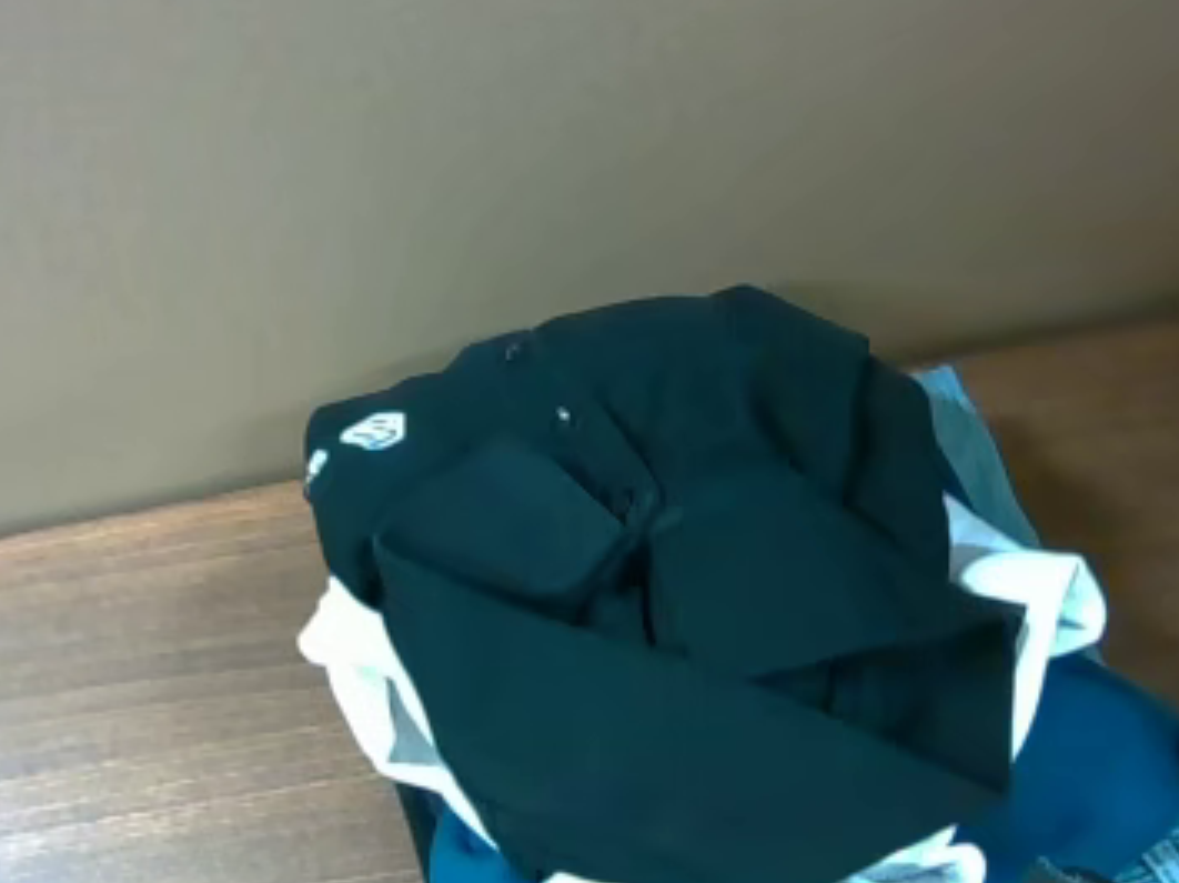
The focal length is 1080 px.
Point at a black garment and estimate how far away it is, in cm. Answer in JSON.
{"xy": [631, 508], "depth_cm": 33.9}
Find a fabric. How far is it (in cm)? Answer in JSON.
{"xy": [1117, 768], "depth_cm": 35.5}
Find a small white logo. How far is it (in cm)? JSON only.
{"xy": [378, 431], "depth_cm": 37.2}
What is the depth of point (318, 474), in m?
0.367
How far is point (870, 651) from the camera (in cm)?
31.6
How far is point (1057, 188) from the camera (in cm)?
47.8
